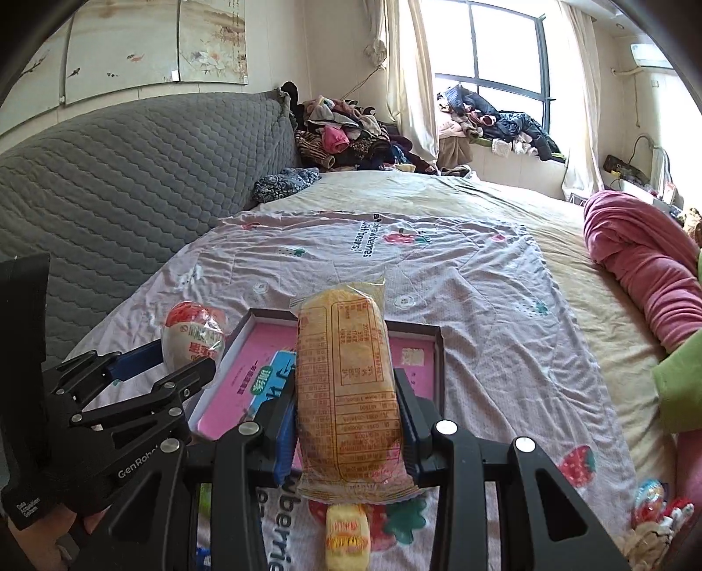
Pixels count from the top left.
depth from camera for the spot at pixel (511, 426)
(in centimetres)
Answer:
The distance between the lens and the spot at pixel (511, 426) is 26.3 cm.
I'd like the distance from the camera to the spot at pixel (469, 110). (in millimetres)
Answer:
Relative to the camera, the spot at pixel (469, 110) sits at a depth of 1937 mm.
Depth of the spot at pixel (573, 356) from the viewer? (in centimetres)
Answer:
From where the picture was taken, the spot at pixel (573, 356) is about 32.2 cm away.
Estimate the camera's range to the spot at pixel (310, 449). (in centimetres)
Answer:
Looking through the camera, the spot at pixel (310, 449) is about 8.6 cm away.
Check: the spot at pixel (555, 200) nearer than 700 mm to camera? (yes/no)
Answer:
no
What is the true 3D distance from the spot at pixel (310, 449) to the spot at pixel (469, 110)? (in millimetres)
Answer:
The real-world distance between the spot at pixel (310, 449) and the spot at pixel (469, 110) is approximately 2979 mm.
